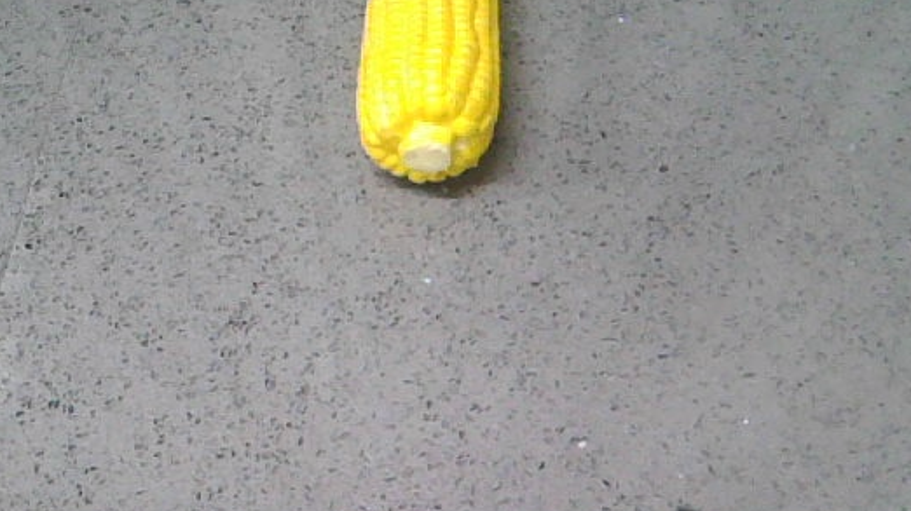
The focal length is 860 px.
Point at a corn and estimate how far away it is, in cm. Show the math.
Pixel: (426, 102)
Opposite edges: (358, 79), (498, 79)
Apparent span = 498 − 358 = 140 px
Physical span ≈ 4.9 cm
Depth = focal length × physical span / apparent span = 860 × 4.9 / 140 = 30.1 cm
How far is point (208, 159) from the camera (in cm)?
32.8
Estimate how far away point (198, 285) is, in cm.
30.1
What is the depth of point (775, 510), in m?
0.263
